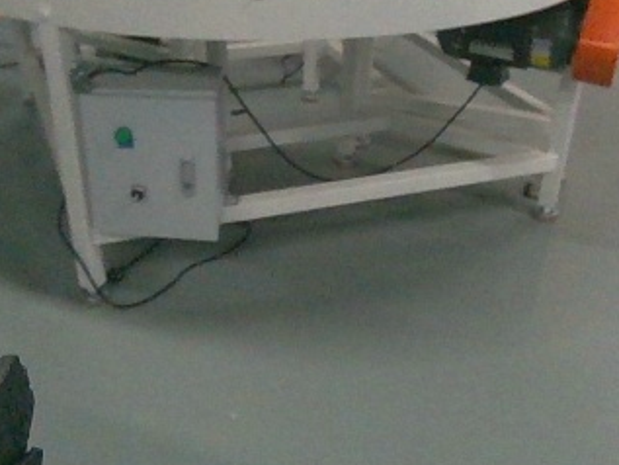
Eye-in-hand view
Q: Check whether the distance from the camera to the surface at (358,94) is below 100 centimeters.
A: no
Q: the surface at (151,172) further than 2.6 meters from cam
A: no
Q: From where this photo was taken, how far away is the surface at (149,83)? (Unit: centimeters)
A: 147.7 centimeters
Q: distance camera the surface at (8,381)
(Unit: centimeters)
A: 9.2 centimeters
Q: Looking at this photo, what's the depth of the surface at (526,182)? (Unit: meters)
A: 2.160 meters
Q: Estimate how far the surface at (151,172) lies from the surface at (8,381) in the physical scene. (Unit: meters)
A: 1.459 meters
